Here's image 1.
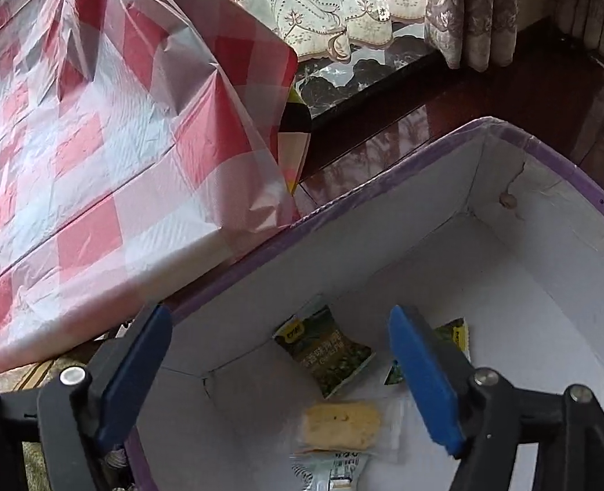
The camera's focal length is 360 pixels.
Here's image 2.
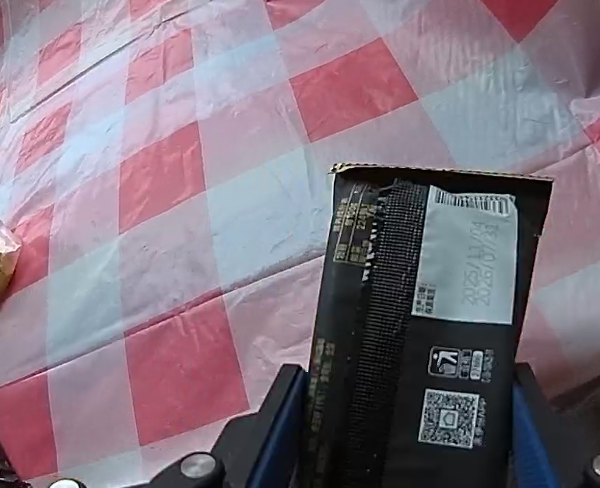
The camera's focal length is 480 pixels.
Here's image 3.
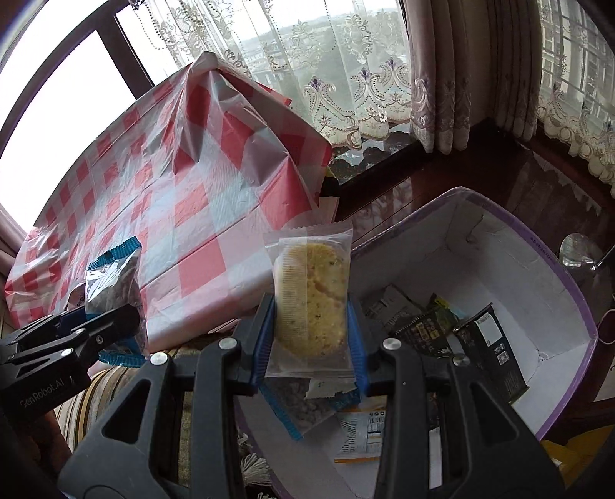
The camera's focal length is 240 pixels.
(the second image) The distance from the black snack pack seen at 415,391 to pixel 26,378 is 21.8 cm.
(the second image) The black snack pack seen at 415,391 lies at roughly 10.5 cm from the camera.
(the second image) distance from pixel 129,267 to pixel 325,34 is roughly 16.9 cm
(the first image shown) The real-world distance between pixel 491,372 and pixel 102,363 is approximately 10.0 cm.
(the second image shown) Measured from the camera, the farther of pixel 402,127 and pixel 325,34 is pixel 325,34.
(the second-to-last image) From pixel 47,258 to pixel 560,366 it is 27.1 cm.
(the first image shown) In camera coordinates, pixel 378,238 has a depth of 25.8 cm.
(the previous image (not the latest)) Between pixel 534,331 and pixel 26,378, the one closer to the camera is pixel 534,331.
